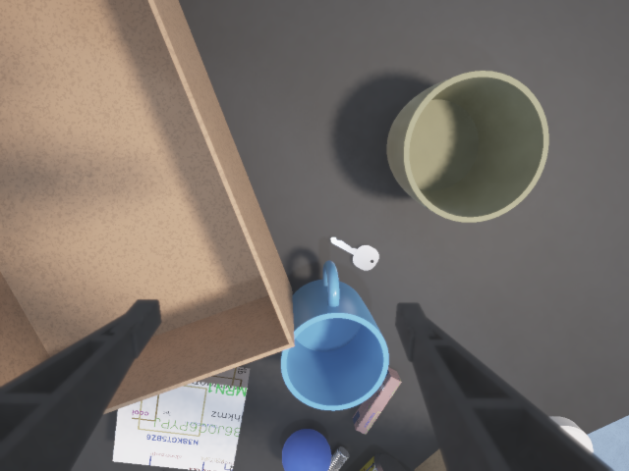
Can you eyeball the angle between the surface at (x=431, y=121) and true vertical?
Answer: 90 deg
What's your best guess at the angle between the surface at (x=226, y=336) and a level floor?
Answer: 90 deg
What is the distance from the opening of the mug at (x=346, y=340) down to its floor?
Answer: 0.091 metres
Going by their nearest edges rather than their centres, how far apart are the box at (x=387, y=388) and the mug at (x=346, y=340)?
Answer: 0.048 metres
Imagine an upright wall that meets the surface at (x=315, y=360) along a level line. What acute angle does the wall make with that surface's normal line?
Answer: 87 deg
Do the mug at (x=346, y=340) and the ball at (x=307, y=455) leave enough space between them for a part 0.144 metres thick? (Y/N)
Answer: N
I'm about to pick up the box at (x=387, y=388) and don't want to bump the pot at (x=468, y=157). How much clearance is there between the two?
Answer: 0.193 metres
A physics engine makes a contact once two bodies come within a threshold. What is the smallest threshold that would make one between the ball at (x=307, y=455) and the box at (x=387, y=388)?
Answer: 0.034 metres
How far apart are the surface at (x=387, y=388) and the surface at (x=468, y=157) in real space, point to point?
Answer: 0.258 metres
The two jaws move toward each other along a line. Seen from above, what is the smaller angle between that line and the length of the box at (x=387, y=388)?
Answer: 61 deg
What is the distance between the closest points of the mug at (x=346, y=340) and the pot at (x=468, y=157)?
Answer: 0.092 metres
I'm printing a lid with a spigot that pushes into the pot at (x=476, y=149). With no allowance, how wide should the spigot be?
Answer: 0.107 metres
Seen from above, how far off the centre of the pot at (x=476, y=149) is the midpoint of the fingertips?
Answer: 0.159 metres
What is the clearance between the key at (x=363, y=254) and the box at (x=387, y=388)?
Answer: 0.118 metres
